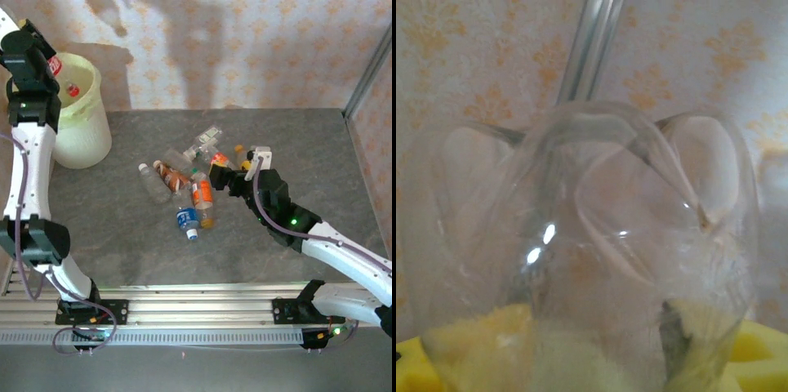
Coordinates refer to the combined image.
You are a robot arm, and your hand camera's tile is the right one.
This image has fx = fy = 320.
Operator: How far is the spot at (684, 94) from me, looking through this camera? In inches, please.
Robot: 13.7 inches.
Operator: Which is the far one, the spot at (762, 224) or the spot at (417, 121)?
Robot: The spot at (762, 224).
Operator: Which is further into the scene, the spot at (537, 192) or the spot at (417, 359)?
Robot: The spot at (537, 192).
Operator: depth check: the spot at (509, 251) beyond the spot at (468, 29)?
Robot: No.
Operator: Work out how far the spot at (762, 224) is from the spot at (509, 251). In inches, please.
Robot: 10.3 inches.
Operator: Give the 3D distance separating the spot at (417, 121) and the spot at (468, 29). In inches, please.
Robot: 3.2 inches.
